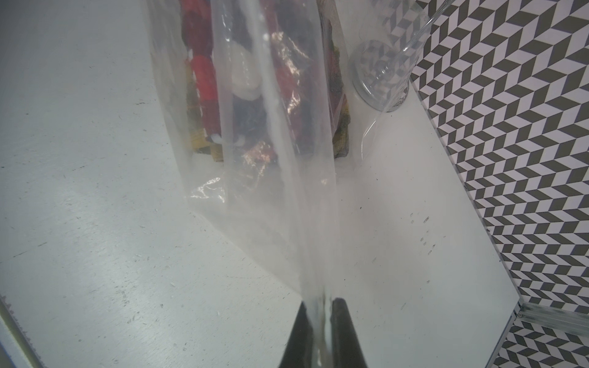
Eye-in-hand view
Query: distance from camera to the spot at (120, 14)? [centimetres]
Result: ~29.9 centimetres
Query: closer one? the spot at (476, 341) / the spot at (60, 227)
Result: the spot at (60, 227)
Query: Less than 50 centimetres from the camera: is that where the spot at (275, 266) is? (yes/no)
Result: yes
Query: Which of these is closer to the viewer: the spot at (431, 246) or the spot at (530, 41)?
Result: the spot at (530, 41)
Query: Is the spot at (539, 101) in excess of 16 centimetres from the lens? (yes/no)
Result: yes
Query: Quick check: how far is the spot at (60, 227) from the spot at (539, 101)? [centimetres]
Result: ~70.0 centimetres
